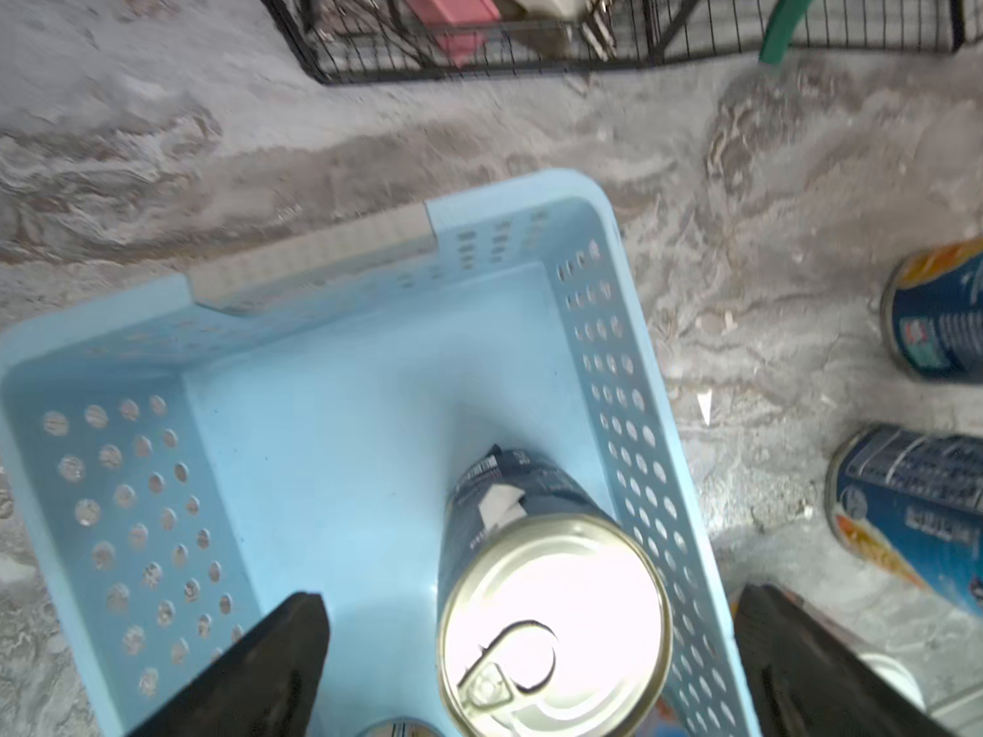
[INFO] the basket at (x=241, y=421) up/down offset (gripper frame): down: 37 mm
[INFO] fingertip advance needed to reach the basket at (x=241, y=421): 117 mm
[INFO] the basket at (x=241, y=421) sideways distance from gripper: left: 143 mm
